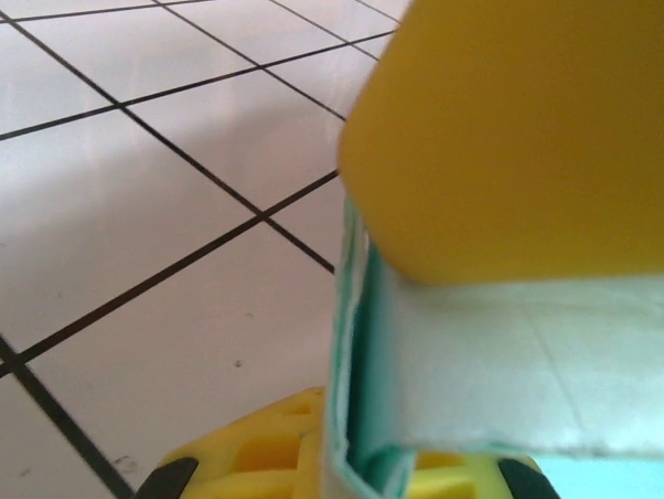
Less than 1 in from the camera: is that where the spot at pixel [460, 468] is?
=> No.
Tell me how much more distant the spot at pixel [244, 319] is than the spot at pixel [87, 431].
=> The spot at pixel [244, 319] is 1.4 in farther back.
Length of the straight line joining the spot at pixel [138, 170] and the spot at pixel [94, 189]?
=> Straight line: 0.8 in.
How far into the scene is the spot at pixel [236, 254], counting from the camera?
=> Its depth is about 6.6 in.
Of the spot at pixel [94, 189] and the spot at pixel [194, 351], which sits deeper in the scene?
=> The spot at pixel [94, 189] is the more distant one.
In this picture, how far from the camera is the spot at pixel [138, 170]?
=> Roughly 7.4 in.
